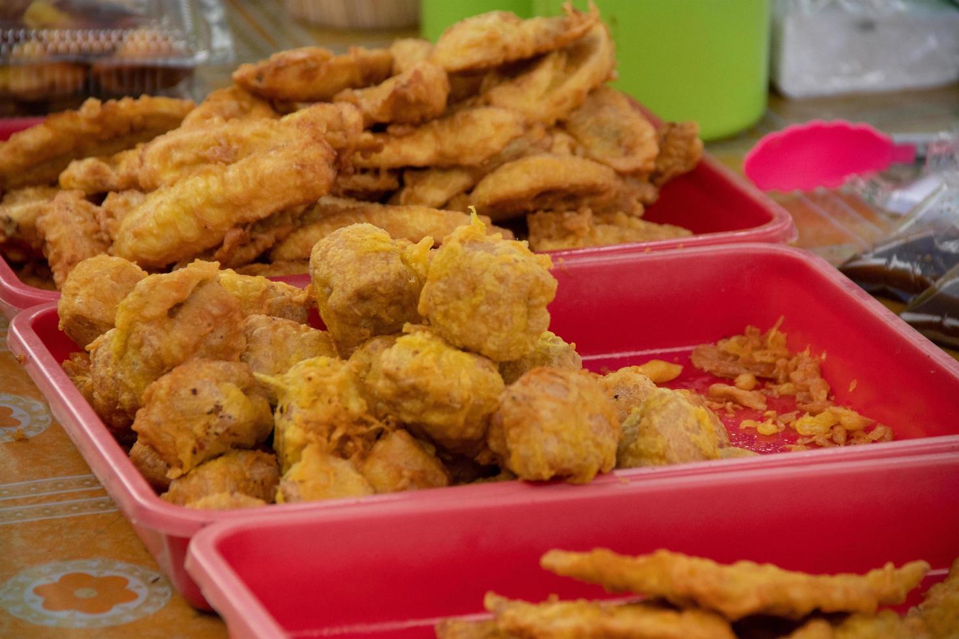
Where along the depth axis is the fried snack piece at column 738, row 583, counting from the camera?
[a] 324 millimeters
[b] 502 millimeters
-> [b]
Which one's nearer, the pink plastic scoop or the point at column 254, row 231?
[a] the point at column 254, row 231
[b] the pink plastic scoop
-> [a]
What's the as-the-crow-flies distance from the point at column 254, row 231 to the pink plastic scoop at column 821, row 154?
[a] 564 millimeters
[b] 832 millimeters
[c] 259 millimeters
[d] 383 millimeters
-> [d]
Depth reading at the point at column 934, row 396?
[a] 675 millimeters
[b] 421 millimeters
-> [a]
Give the depth of the point at column 758, row 430 relative to the camera.
[a] 87 millimeters
[b] 175 millimeters
[c] 704 millimeters
[d] 351 millimeters
-> [c]
If I'm looking through this camera, how far away is the point at column 772, row 293?
[a] 773 millimeters
[b] 1578 millimeters
-> [a]
Could you tell me how far apart the point at column 772, row 293 and the fried snack piece at column 738, row 583 really are?
[a] 290 millimeters
[b] 578 millimeters
-> [a]
distance the point at column 758, row 430 and the point at column 934, row 396
[a] 45 millimeters
[b] 71 millimeters
-> [b]
